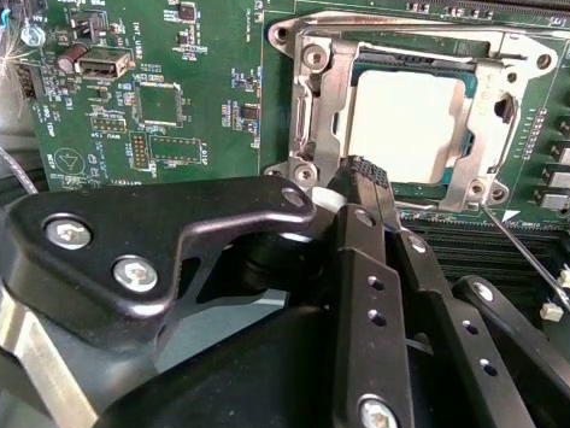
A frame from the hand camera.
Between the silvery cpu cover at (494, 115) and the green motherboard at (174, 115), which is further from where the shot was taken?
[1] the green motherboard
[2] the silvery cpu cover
[1]

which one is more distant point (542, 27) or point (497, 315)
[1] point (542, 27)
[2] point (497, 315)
[1]

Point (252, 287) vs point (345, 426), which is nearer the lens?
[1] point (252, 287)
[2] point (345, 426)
[2]

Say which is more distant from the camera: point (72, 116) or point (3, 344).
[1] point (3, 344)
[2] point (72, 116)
[2]

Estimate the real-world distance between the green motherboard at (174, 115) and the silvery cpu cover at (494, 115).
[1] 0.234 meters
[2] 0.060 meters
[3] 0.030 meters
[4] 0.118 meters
[4]

